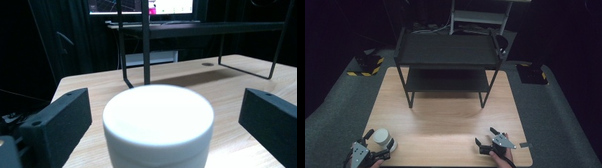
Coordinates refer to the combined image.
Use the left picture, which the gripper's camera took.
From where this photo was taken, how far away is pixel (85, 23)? 189 centimetres
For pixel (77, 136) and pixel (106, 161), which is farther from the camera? Pixel (106, 161)
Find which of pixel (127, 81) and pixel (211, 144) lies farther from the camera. Pixel (127, 81)
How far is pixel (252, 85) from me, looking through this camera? 49 centimetres
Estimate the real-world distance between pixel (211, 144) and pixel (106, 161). 18 centimetres
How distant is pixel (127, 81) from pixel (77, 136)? 46 centimetres
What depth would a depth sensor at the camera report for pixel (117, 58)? 216 centimetres
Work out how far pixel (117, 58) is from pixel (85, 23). 57 centimetres
